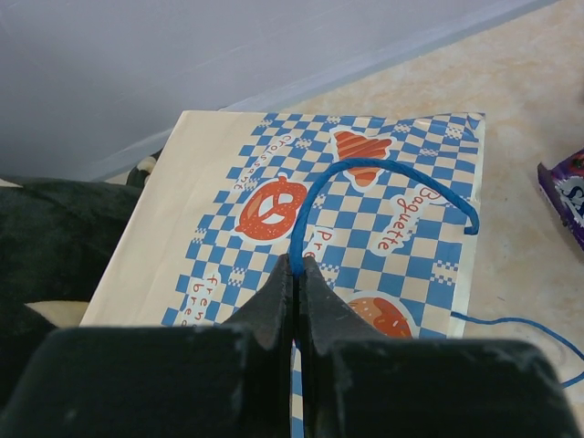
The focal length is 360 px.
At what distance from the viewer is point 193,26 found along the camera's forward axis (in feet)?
1.401

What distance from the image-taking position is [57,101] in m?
0.472

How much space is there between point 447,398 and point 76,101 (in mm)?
574

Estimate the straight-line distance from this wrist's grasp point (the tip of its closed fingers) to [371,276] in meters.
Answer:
0.055

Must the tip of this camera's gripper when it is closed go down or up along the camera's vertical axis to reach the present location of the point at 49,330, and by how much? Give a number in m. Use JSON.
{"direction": "down", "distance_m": 0.078}

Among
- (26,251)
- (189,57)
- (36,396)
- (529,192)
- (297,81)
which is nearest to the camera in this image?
(36,396)

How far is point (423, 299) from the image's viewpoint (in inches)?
6.81

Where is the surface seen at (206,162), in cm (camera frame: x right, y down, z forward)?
(-7.4, -4.7, 29.4)

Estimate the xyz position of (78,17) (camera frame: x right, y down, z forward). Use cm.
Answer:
(-24.0, -22.3, 38.9)

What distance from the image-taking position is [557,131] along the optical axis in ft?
1.321

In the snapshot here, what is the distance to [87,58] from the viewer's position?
0.432 m

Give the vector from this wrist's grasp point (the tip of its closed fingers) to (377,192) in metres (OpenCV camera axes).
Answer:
(0.047, -0.035, 0.064)

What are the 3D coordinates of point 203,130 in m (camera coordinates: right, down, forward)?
(-0.084, -0.079, 0.319)

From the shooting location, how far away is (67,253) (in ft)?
1.145

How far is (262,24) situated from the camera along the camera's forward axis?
1.460 ft

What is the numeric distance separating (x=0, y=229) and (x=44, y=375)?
393 millimetres

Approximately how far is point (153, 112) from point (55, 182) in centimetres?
17.9

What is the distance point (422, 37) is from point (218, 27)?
28.6cm

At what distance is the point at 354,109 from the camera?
0.492 meters

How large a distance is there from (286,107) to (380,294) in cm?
41.0

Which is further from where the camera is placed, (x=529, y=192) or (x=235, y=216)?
(x=529, y=192)

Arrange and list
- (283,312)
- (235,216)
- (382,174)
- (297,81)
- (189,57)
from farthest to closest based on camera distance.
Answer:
(297,81)
(189,57)
(235,216)
(382,174)
(283,312)

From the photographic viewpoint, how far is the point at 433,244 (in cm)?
18.8

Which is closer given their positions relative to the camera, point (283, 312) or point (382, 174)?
point (283, 312)

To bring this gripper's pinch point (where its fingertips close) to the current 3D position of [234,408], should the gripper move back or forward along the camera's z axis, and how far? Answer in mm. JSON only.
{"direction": "back", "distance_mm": 116}

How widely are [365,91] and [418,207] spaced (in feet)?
1.133

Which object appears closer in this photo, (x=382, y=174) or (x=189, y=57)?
(x=382, y=174)
